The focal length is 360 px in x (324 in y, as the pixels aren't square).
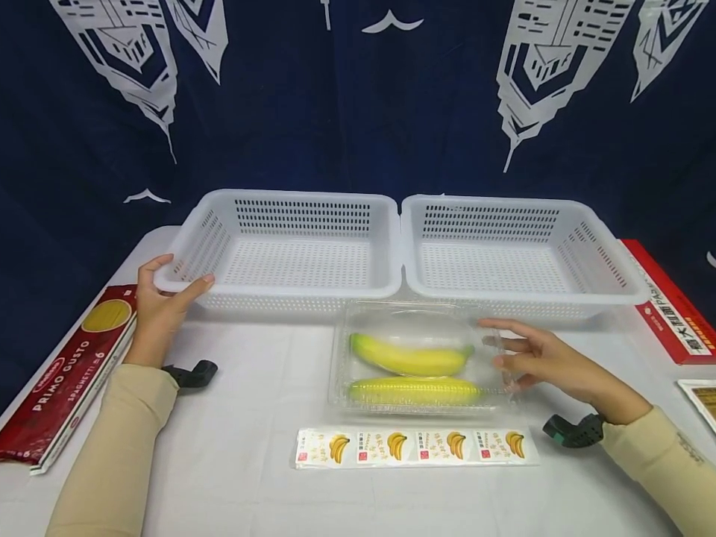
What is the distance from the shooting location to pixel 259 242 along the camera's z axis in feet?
2.303

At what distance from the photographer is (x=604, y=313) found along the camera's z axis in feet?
1.858

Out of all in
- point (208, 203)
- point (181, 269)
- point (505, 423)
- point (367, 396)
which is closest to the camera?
point (367, 396)

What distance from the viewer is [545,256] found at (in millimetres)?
675

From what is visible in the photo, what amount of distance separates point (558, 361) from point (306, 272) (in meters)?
0.426

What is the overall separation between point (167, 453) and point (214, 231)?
1.262ft

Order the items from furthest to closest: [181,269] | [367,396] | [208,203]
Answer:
[208,203], [181,269], [367,396]

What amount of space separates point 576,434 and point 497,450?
0.304 feet

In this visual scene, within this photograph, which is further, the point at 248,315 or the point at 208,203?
the point at 208,203

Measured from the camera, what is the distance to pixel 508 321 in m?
0.436

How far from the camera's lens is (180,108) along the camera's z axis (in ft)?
1.795

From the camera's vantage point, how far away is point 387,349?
50.4 centimetres

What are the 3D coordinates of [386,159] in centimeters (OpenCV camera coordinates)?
(4.8, -20.5, 60.0)

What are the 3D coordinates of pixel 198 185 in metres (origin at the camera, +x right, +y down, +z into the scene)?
(-0.289, -0.167, 0.656)

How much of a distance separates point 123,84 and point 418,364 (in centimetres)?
61.8

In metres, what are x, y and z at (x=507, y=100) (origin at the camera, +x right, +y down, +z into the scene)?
(0.219, -0.273, 0.511)

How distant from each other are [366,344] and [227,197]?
39.6 cm

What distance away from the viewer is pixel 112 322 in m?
0.541

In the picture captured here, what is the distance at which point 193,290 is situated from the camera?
18.56 inches

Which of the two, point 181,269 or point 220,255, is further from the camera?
point 220,255

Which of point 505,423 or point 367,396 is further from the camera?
point 505,423

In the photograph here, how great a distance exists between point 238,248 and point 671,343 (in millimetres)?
739

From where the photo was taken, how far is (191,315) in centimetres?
56.5
